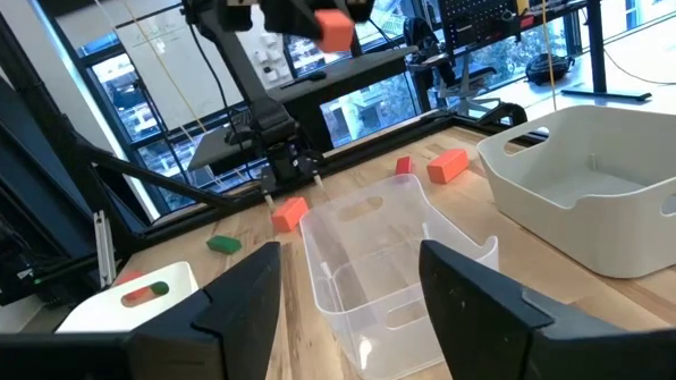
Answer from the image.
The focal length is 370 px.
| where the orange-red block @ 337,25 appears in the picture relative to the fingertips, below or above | above |
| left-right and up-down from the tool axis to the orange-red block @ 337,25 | 5 mm right and 81 mm up |
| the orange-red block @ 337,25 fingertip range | 279 mm |
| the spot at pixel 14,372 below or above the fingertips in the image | below |
